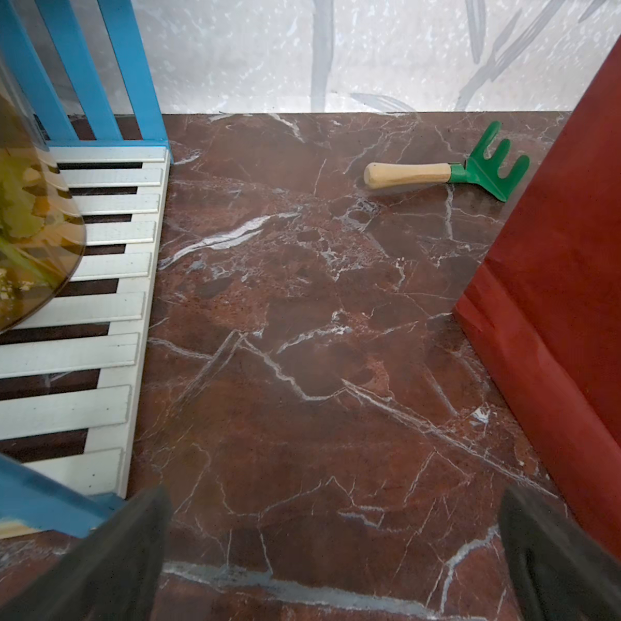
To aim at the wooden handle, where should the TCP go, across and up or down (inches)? right: 1.8 inches / up: 1.8 inches
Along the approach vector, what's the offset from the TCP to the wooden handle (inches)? 10.8 inches
